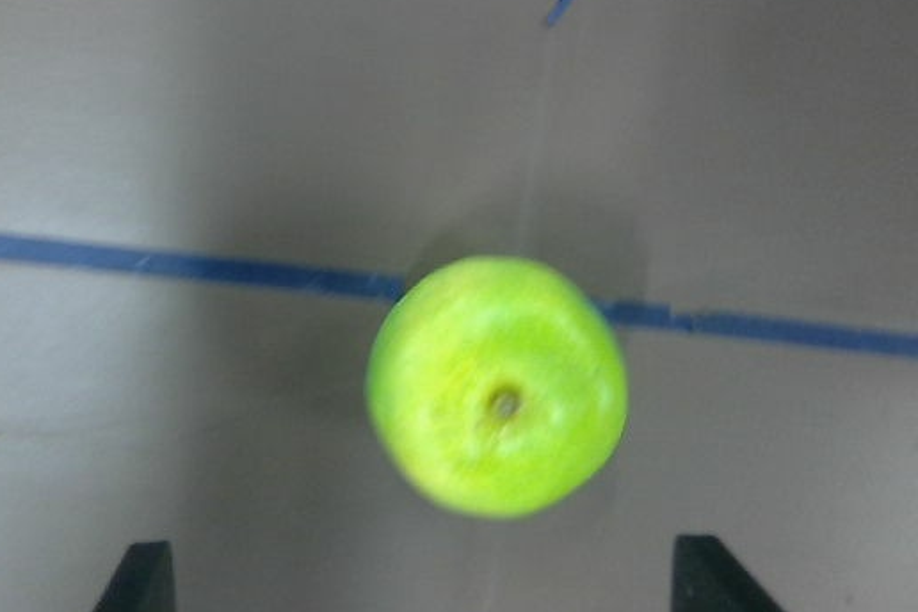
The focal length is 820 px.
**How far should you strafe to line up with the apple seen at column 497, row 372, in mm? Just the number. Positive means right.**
+28

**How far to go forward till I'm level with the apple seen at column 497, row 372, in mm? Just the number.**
79

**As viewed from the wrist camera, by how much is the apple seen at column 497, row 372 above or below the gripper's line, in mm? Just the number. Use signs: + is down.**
-17

